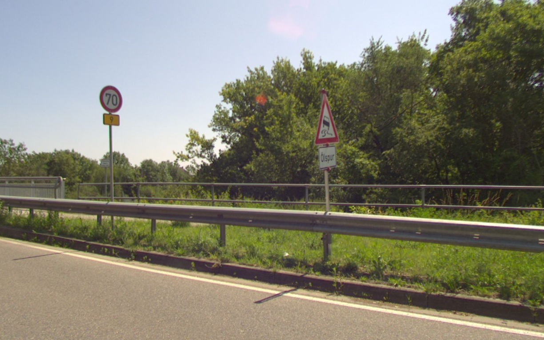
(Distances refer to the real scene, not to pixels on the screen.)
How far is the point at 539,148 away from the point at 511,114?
10.6 feet

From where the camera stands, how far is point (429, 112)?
2006cm

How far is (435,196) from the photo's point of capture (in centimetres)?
2159

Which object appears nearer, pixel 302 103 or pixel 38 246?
pixel 38 246

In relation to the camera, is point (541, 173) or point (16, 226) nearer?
point (16, 226)

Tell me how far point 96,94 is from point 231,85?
2274 centimetres

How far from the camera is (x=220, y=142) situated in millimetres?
28906

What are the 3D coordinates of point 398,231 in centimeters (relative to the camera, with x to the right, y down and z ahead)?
(166, 80, 611)

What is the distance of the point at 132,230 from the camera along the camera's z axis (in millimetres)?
8970

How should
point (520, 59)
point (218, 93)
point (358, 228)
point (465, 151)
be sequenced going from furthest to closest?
point (218, 93) → point (520, 59) → point (465, 151) → point (358, 228)

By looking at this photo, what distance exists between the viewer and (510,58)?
70.8ft

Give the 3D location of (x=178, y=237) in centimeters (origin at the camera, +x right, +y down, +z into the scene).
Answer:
(-182, 128, 847)

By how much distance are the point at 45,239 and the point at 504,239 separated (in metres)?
9.11

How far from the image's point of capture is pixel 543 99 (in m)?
18.5

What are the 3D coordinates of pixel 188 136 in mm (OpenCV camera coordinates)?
(-5385, -2062, 27943)

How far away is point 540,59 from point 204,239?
17.3m

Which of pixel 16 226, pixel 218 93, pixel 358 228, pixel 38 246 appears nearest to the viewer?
pixel 358 228

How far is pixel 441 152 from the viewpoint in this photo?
61.4 ft

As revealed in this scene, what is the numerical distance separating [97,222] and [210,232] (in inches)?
159

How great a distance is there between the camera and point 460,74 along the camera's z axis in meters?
20.2

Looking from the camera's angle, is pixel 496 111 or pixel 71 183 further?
pixel 71 183

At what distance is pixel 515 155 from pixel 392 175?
484cm

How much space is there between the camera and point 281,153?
20.3 m
